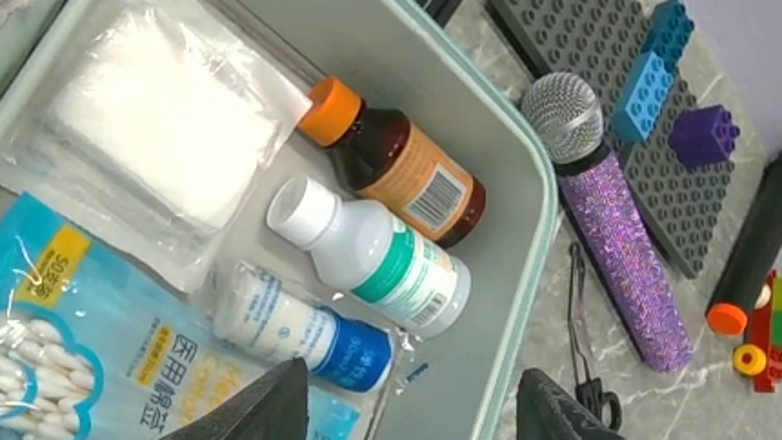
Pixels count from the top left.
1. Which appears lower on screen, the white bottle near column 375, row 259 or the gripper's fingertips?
the gripper's fingertips
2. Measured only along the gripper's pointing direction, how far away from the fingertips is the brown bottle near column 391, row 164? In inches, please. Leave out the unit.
7.0
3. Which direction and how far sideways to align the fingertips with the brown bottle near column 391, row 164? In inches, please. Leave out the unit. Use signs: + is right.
-0.7
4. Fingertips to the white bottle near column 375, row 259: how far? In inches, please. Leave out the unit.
7.0
